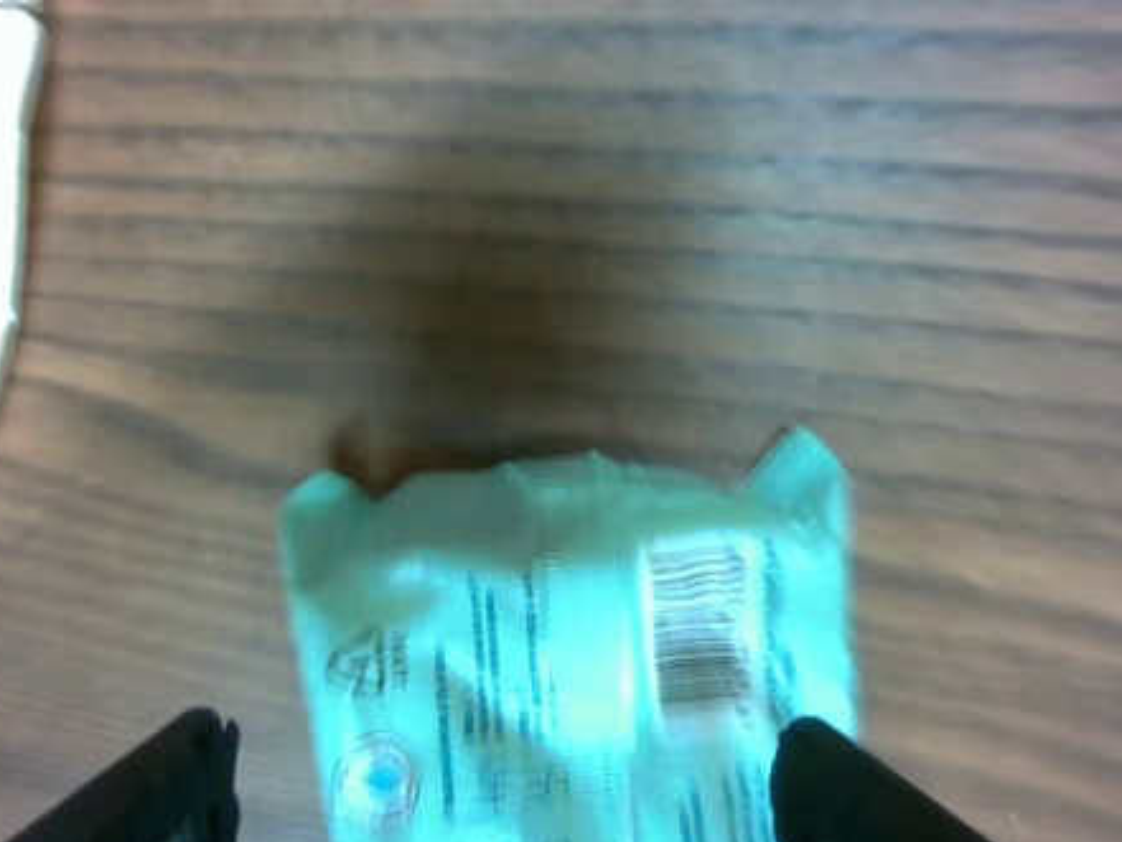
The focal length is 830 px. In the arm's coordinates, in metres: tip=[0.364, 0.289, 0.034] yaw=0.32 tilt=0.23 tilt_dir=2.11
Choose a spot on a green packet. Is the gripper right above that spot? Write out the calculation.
Green packet: at (573, 634)
Going straight down, the gripper lands at: (531, 680)
Error right in the image: about 0.006 m
Error up in the image: about 0.005 m
Image right, in the arm's axes = (cos(yaw), sin(yaw)) = (cos(0.32), sin(0.32)) = (0.949, 0.315)
Image up, in the arm's axes = (-sin(yaw), cos(yaw)) = (-0.315, 0.949)
Move = error right * image right + error up * image up = 0.006 * (0.949, 0.315) + 0.005 * (-0.315, 0.949) = (0.004, 0.007) m
Goal = tip + move = (0.364, 0.289) + (0.004, 0.007) = (0.368, 0.296) m
Length of the move = sqrt(0.004^2 + 0.007^2) = 0.008 m
Lined up (within 0.02 m)? 0.008 < 0.02, so yes
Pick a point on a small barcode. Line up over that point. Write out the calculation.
Small barcode: at (698, 588)
Going straight down, the gripper lands at: (531, 680)
Error right in the image: about 0.023 m
Error up in the image: about 0.011 m
Image right, in the arm's axes = (cos(yaw), sin(yaw)) = (cos(0.32), sin(0.32)) = (0.949, 0.315)
Image up, in the arm's axes = (-sin(yaw), cos(yaw)) = (-0.315, 0.949)
Move = error right * image right + error up * image up = 0.023 * (0.949, 0.315) + 0.011 * (-0.315, 0.949) = (0.018, 0.018) m
Goal = tip + move = (0.364, 0.289) + (0.018, 0.018) = (0.382, 0.307) m
Length of the move = sqrt(0.018^2 + 0.018^2) = 0.025 m
Already lined up (within 0.02 m)? 0.025 >= 0.02, so no
